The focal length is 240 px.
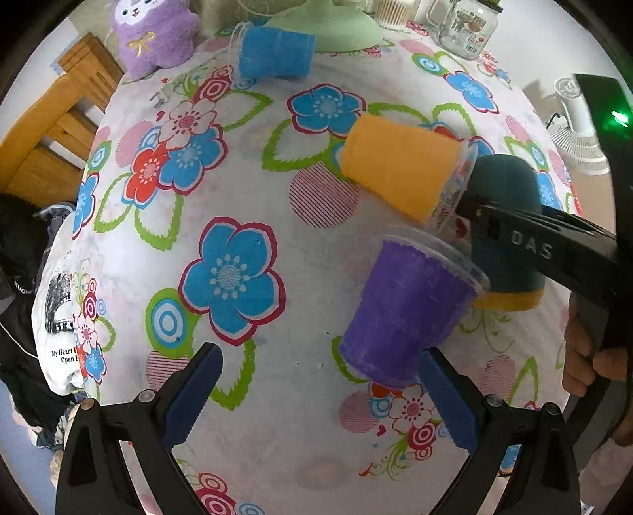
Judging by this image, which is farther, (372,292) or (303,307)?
(303,307)

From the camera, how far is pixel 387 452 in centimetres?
16.1

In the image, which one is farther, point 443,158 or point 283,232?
point 283,232

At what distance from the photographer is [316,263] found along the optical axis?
17.8 centimetres

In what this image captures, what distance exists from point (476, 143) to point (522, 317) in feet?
0.63

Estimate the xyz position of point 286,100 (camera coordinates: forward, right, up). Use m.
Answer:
(0.196, -0.032, 0.176)

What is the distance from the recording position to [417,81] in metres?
0.21

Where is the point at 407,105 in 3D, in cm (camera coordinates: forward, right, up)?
(19.9, 9.5, 18.2)

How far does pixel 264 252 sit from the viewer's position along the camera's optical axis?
178 millimetres

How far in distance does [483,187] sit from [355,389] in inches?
6.77

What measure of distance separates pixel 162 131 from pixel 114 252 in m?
0.14

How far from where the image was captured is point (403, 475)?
157 mm

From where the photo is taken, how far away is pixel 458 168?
11.8cm

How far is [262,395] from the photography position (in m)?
0.17

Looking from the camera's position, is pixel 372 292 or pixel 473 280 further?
pixel 372 292

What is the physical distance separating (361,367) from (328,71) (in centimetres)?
29.2

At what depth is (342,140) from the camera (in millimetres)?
191

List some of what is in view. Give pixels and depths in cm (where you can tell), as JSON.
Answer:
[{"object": "purple cup", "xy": [404, 308], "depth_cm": 11.7}, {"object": "wooden chair", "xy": [47, 138]}, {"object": "purple plush", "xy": [154, 31]}, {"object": "blue cup", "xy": [273, 56]}, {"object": "orange cup", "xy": [400, 166], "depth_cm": 13.5}, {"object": "teal cup", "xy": [502, 185]}]
